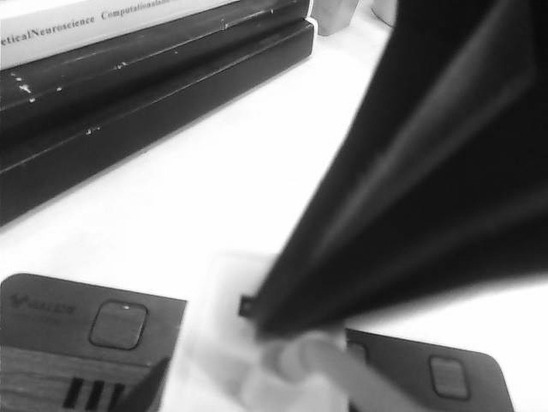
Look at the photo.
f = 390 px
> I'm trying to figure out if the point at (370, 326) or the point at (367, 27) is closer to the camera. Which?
point at (370, 326)
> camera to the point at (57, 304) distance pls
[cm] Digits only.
13.3
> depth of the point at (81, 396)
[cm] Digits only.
11.8
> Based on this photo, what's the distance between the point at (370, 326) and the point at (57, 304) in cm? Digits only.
13.7
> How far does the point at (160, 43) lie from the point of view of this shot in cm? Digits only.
21.4
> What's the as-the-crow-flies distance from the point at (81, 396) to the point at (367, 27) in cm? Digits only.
41.0
